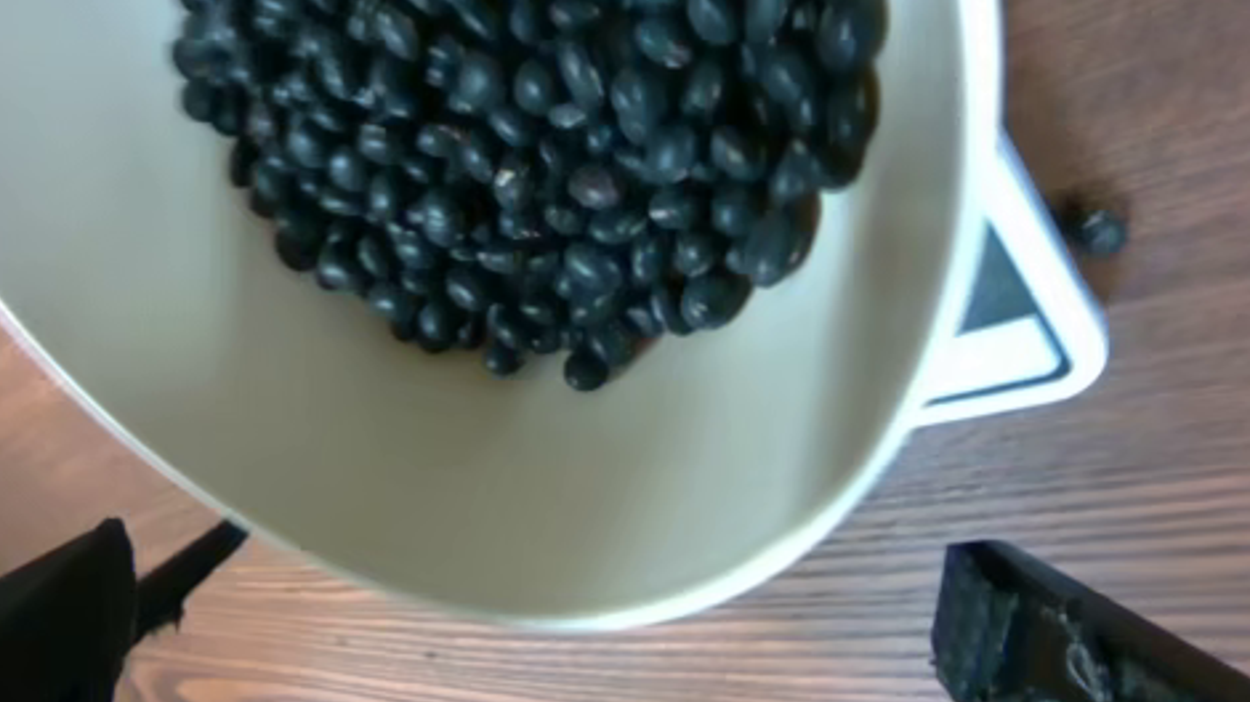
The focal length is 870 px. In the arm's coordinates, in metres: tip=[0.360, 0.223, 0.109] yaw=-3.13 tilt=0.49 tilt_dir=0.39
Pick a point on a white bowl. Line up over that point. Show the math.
White bowl: at (530, 503)
Going straight down, the gripper lands at: (715, 287)
Error right in the picture ~ -0.019 m
Error up in the picture ~ -0.035 m
Picture right, in the arm's axes = (cos(yaw), sin(yaw)) = (cos(-3.13), sin(-3.13)) = (-1.000, -0.012)
Picture up, in the arm's axes = (-sin(yaw), cos(yaw)) = (0.012, -1.000)
Move = error right * picture right + error up * picture up = -0.019 * (-1.000, -0.012) + (-0.035) * (0.012, -1.000) = (0.019, 0.035) m
New position = tip + move = (0.360, 0.223) + (0.019, 0.035) = (0.379, 0.258) m
Distance to move = sqrt(0.019**2 + 0.035**2) = 0.040 m
Lined up before the move (within 0.02 m)? 0.040 >= 0.02, so no
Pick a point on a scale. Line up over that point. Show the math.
Scale: at (1019, 360)
Going straight down, the gripper lands at: (715, 287)
Error right in the picture ~ 0.052 m
Error up in the picture ~ -0.028 m
Picture right, in the arm's axes = (cos(yaw), sin(yaw)) = (cos(-3.13), sin(-3.13)) = (-1.000, -0.012)
Picture up, in the arm's axes = (-sin(yaw), cos(yaw)) = (0.012, -1.000)
Move = error right * picture right + error up * picture up = 0.052 * (-1.000, -0.012) + (-0.028) * (0.012, -1.000) = (-0.052, 0.027) m
New position = tip + move = (0.360, 0.223) + (-0.052, 0.027) = (0.308, 0.250) m
Distance to move = sqrt((-0.052)**2 + 0.027**2) = 0.059 m
Lined up before the move (within 0.02 m)? 0.059 >= 0.02, so no
